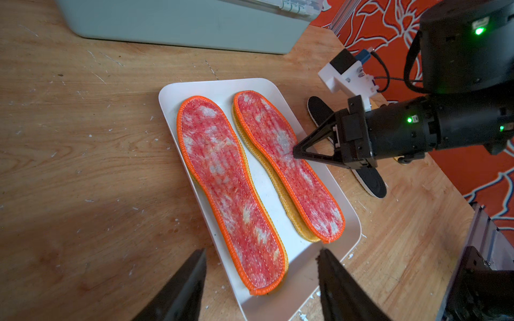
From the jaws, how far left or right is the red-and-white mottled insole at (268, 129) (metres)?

0.014 meters right

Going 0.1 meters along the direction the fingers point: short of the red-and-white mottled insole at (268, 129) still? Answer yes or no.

yes

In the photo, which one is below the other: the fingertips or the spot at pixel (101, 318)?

the spot at pixel (101, 318)

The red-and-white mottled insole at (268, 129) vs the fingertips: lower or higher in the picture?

higher

